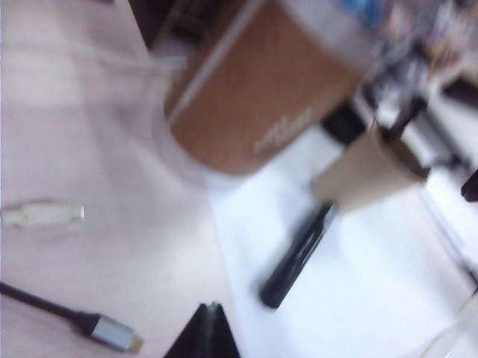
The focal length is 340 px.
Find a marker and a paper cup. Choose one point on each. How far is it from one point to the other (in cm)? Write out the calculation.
Marker: at (295, 255), depth ~ 27.8 cm
Paper cup: at (366, 173), depth ~ 30.9 cm
Gap in the image plane ~ 9.7 cm
Depth gap = 30.9 - 27.8 = 3.1 cm
Distance = sqrt(gap in the image plane**2 + depth gap**2) = sqrt(9.7**2 + 3.1**2) = 10.2 cm
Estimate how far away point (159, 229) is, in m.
0.229
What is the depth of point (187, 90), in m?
0.214
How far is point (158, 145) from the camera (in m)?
0.254
